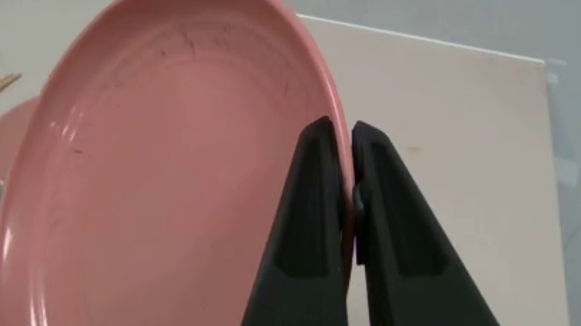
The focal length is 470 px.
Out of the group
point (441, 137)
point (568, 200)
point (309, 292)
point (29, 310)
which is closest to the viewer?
point (309, 292)

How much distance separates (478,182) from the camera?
1.575 feet

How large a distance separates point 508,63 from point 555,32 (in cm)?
7.5

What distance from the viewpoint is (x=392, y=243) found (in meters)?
0.083

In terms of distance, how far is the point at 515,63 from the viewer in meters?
0.675

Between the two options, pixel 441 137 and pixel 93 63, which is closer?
pixel 93 63

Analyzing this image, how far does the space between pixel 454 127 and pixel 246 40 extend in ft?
1.485

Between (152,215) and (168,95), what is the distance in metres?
0.045

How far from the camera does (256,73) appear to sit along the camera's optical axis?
0.487ft

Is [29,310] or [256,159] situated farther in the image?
[29,310]

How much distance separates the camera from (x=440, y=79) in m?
0.636

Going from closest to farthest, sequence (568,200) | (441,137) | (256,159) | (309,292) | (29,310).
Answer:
1. (309,292)
2. (256,159)
3. (29,310)
4. (441,137)
5. (568,200)

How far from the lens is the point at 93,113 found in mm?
190

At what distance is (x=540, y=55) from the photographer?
2.177 ft

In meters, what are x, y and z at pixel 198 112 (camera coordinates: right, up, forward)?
(-0.033, 0.018, 0.166)

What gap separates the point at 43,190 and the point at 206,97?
0.087 meters

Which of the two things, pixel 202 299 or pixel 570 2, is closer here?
pixel 202 299

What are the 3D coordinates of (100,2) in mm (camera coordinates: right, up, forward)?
(-319, 271, 787)

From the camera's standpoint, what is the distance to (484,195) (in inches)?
18.32

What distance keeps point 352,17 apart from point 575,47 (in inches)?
13.04

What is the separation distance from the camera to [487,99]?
1.972 ft

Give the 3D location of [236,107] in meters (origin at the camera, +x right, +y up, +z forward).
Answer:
(-0.018, 0.018, 0.155)

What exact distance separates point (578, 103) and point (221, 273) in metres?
0.725
